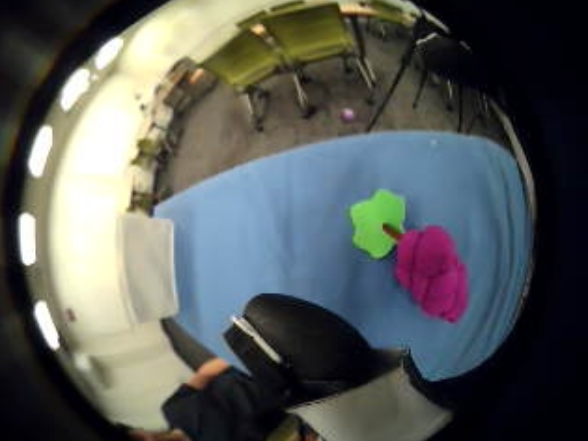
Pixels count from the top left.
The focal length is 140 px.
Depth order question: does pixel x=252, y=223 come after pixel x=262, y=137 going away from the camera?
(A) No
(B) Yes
(A)
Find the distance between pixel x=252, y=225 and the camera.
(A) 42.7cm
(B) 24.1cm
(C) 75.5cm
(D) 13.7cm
(B)
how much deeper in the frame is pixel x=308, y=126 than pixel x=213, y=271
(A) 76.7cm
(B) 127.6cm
(A)
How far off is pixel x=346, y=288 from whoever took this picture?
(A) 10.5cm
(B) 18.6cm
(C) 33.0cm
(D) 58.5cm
(B)
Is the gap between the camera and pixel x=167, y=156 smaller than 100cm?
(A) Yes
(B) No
(B)
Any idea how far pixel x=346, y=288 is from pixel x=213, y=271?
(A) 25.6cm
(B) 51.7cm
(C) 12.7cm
(A)
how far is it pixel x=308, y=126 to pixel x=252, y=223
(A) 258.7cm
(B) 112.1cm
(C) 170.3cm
(B)
